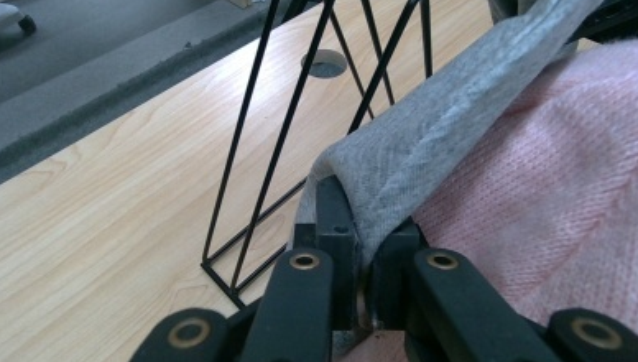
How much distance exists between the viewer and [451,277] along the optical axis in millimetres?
66

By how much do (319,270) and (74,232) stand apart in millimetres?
263

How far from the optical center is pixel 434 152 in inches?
3.03

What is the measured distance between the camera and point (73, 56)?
1.286 m

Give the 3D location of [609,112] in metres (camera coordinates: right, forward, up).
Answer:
(0.059, 0.073, 0.014)

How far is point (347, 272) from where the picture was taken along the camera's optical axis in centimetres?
8.0

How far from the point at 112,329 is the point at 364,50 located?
13.62 inches

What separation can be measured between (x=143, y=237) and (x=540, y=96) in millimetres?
261

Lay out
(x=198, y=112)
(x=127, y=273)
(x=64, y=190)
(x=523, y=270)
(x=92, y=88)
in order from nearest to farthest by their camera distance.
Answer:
(x=523, y=270), (x=127, y=273), (x=64, y=190), (x=198, y=112), (x=92, y=88)

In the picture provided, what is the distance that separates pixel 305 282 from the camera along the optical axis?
0.217 ft

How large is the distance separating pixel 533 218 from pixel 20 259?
12.24 inches

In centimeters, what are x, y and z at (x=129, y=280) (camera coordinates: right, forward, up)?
(-12.9, 24.0, -6.8)

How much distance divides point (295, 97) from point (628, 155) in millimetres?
122

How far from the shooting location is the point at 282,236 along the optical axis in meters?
0.262

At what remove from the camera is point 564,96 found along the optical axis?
8.3 centimetres

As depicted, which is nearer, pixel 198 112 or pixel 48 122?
pixel 198 112

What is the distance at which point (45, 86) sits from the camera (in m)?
1.194

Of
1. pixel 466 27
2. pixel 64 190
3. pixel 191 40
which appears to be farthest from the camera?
pixel 191 40

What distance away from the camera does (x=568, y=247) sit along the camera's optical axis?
73mm

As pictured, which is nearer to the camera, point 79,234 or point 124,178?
point 79,234

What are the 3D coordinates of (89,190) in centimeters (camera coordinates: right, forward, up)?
(-18.3, 28.2, -0.7)

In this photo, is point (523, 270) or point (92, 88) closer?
point (523, 270)

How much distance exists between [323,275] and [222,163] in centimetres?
24.8
